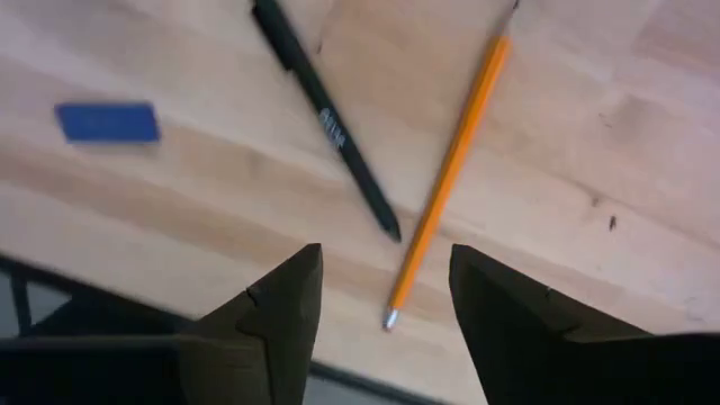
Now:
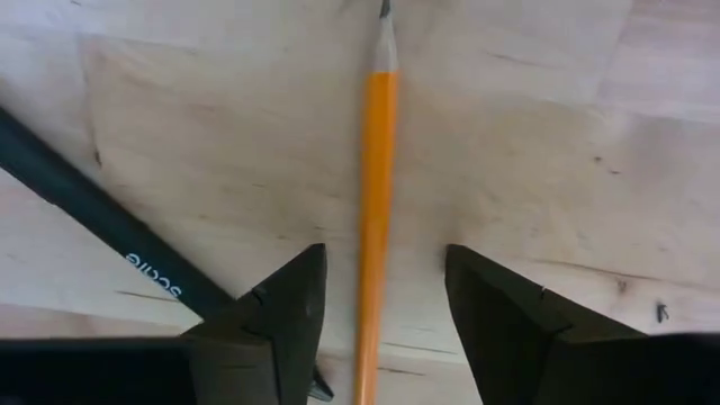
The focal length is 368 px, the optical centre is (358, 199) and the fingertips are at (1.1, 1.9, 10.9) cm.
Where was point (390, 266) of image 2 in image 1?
[468, 159]
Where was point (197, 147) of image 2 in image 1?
[380, 55]
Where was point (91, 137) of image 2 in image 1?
[321, 36]
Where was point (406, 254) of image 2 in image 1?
[482, 153]
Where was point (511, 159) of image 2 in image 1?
[554, 103]
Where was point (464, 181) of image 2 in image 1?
[523, 113]
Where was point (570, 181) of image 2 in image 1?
[582, 125]
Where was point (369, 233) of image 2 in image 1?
[462, 138]
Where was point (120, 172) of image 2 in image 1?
[330, 60]
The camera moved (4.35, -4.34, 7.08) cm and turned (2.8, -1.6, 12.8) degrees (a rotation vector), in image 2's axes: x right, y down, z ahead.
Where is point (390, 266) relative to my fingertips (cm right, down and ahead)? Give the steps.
Same point in image 1: (468, 159)
Lens distortion: small
Without the rotation = (468, 159) rotated by (-2.8, 1.6, -12.8) degrees = (469, 152)
Parallax in y = 152 - 266 = -114 px
Pixels from centre = 152 - 199 = -47 px
Depth = (focal length · move down - pixels from centre · move ahead) / parallax = (368 · (-4.34) - (-47) · 7.08) / (-114) = (-1597.12 - (-332.76)) / (-114) = -1264.36 / (-114) = 11.1 cm
Right of the camera = (x - centre x) · depth / focal length = (390 - 358) · 11.1 / 368 = 1.0 cm
Down from the camera = (y - centre y) · depth / focal length = (266 - 199) · 11.1 / 368 = 2.0 cm
From the fingertips = (right, down, depth) - fingertips = (1.0, 2.0, 11.1) - (1.1, 1.9, 10.9) = (-0.1, 0.1, 0.2) cm
Between the fingers? yes
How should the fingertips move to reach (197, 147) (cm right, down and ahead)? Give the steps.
Same point in image 1: (380, 55)
Lens distortion: small
Without the rotation = (380, 55) rotated by (-2.8, 1.6, -12.8) degrees = (360, 73)
Parallax in x = 360 - 197 = 163 px
Pixels from centre = 360 - 358 = 2 px
Depth = (focal length · move right - pixels from centre · move ahead) / parallax = (368 · 4.35 - 2 · 7.08) / 163 = (1600.8 - 14.16) / 163 = 1586.64 / 163 = 9.7 cm
Right of the camera = (x - centre x) · depth / focal length = (197 - 358) · 9.7 / 368 = -4.2 cm
Down from the camera = (y - centre y) · depth / focal length = (147 - 199) · 9.7 / 368 = -1.4 cm
From the fingertips = (right, down, depth) - fingertips = (-4.2, -1.4, 9.7) - (1.1, 1.9, 10.9) = (-5.3, -3.3, -1.2) cm
Between the fingers? no
